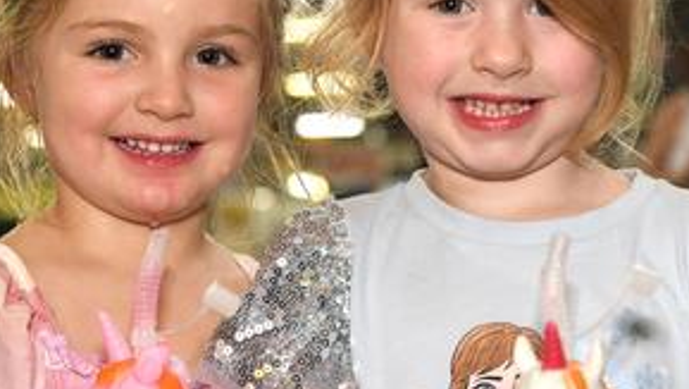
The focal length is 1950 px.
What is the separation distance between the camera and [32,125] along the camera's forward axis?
1.87 metres

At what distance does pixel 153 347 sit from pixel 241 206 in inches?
24.8

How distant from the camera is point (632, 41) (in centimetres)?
158

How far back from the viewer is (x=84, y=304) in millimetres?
1750

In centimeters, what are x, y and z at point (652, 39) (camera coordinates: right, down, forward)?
(26, -13, 163)

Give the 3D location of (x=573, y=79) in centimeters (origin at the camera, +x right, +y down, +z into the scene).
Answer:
(18, -9, 154)

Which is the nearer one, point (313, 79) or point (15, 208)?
point (313, 79)

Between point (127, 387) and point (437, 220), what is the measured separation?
32 centimetres

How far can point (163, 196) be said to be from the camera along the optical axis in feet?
5.75

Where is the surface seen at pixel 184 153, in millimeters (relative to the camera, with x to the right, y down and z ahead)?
(-143, -36, 1758)

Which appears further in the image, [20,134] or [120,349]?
[20,134]

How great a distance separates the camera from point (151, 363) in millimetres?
1419

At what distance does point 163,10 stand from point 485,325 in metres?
0.42

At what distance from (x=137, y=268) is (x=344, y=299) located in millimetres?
286

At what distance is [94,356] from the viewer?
1701 millimetres

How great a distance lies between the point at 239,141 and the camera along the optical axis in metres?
1.78

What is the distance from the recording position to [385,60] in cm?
161

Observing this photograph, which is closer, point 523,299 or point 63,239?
point 523,299

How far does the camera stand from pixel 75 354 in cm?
169

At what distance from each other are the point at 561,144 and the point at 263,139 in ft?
1.40

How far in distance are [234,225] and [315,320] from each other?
56cm
